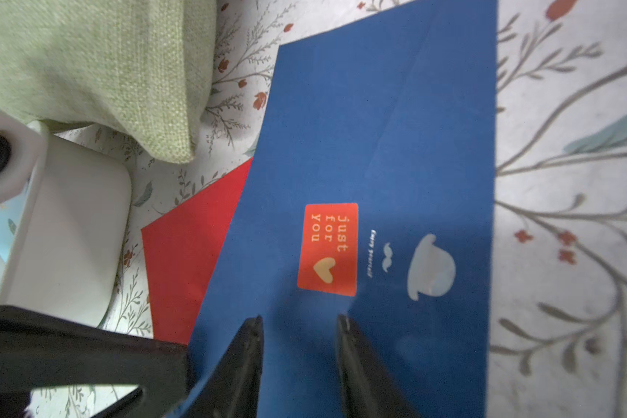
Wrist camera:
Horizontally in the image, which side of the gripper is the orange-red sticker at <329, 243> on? right
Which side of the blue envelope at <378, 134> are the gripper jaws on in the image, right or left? left
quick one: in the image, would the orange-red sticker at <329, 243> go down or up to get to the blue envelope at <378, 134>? up
